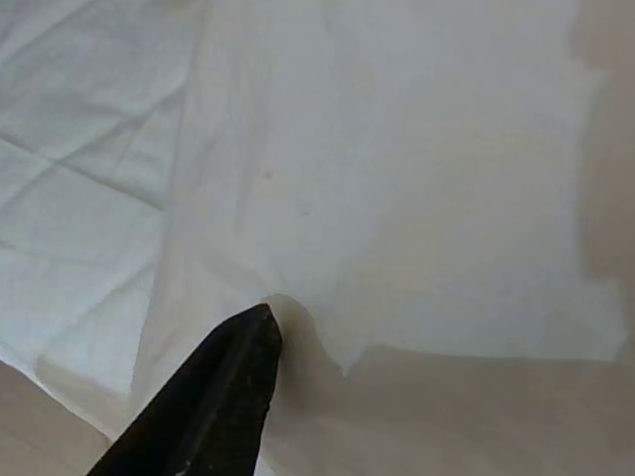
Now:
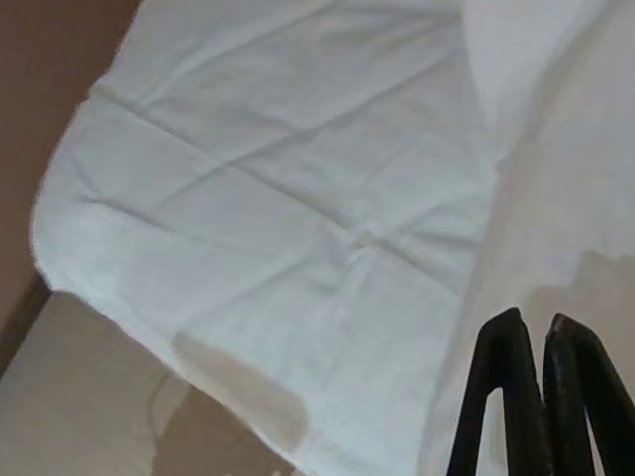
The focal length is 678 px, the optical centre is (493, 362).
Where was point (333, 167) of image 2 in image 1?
[168, 155]
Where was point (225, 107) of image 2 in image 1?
[49, 97]
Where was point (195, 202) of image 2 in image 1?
[29, 211]
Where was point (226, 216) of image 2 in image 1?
[63, 223]
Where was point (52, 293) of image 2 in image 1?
out of view
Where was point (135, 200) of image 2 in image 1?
out of view
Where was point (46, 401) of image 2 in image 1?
out of view
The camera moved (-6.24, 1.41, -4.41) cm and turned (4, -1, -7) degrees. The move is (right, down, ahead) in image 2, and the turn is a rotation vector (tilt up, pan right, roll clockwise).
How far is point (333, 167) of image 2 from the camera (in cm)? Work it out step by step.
In image 1: (168, 155)
Lens distortion: small
With the camera's turn undone = (168, 155) rotated by (-4, 1, 7) degrees = (213, 171)
Shift in x = 213 - 333 = -120 px
Pixels from centre = 213 - 493 = -280 px
Depth = (focal length * move right - pixels from centre * move ahead) / shift = (678 * (-6.24) - (-280) * (-4.41)) / (-120) = (-4230.72 - 1234.8) / (-120) = -5465.52 / (-120) = 45.5 cm
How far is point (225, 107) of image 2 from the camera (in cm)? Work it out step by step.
In image 1: (49, 97)
Lens distortion: small
With the camera's turn undone = (49, 97) rotated by (-4, 1, 7) degrees = (108, 104)
Shift in x = 108 - 225 = -117 px
Pixels from centre = 108 - 493 = -385 px
Depth = (focal length * move right - pixels from centre * move ahead) / shift = (678 * (-6.24) - (-385) * (-4.41)) / (-117) = (-4230.72 - 1697.85) / (-117) = -5928.57 / (-117) = 50.7 cm
